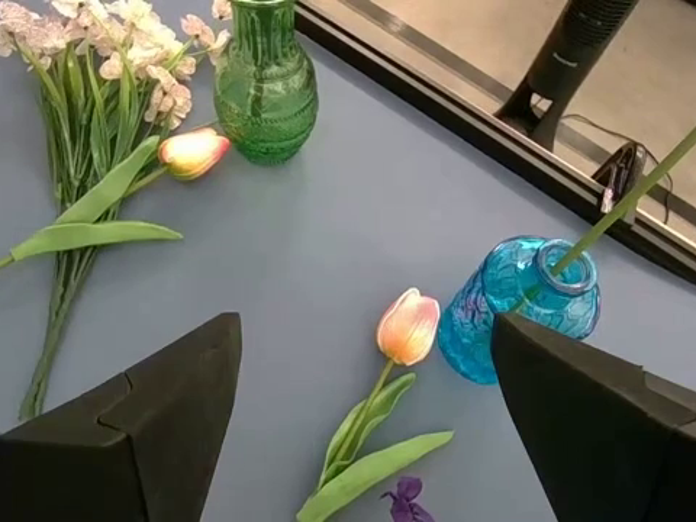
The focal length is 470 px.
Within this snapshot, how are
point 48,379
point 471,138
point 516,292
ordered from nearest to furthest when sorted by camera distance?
point 516,292 < point 48,379 < point 471,138

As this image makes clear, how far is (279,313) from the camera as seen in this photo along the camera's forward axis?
306mm

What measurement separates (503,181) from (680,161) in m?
1.61

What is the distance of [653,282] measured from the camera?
13.73 inches

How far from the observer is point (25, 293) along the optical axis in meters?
0.29

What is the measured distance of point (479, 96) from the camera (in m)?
1.63

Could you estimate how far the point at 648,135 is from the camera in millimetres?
1651

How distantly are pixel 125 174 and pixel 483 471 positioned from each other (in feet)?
0.95

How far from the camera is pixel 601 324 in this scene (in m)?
0.33

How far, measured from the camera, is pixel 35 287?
0.29 m

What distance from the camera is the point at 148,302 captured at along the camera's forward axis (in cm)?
30.0

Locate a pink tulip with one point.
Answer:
(406, 326)

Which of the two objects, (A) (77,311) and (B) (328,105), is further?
(B) (328,105)

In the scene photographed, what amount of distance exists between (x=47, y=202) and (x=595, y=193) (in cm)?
40.6

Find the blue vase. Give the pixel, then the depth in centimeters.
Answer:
[506,280], 24.0 centimeters

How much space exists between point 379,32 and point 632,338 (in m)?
1.67

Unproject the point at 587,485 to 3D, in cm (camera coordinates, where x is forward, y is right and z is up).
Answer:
(7.6, 3.8, -3.6)

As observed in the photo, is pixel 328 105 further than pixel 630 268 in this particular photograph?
Yes

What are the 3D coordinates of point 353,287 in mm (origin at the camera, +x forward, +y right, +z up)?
(321, 3, -18)
